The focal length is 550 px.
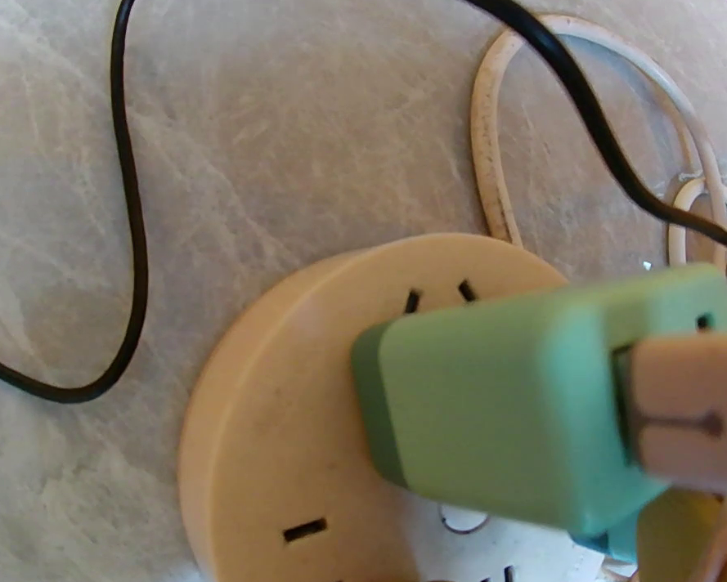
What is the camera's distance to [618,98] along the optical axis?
0.587 ft

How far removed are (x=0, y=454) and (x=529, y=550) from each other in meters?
0.109

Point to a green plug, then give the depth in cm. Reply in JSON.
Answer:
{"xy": [502, 409], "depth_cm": 5.8}

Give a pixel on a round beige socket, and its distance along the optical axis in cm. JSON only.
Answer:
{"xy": [272, 409], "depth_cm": 8.2}

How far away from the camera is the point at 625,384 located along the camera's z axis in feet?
0.166

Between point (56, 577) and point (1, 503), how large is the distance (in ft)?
0.061

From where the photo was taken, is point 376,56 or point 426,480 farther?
point 376,56

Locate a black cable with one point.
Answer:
(125, 130)

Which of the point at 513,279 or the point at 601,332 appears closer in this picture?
the point at 601,332

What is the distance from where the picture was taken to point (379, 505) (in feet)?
0.289

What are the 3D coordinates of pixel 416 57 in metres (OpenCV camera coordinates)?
(0.013, -0.062, 0.136)

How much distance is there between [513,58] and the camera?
0.505ft

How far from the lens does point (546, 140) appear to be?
15.6 centimetres

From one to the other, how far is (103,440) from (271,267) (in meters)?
0.049

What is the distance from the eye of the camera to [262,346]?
0.082m

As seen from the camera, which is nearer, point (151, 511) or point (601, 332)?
point (601, 332)

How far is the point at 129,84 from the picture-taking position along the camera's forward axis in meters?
0.101

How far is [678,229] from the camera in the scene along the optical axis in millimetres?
182

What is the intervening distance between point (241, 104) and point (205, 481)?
0.255 ft

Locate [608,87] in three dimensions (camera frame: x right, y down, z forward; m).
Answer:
(0.088, -0.076, 0.176)
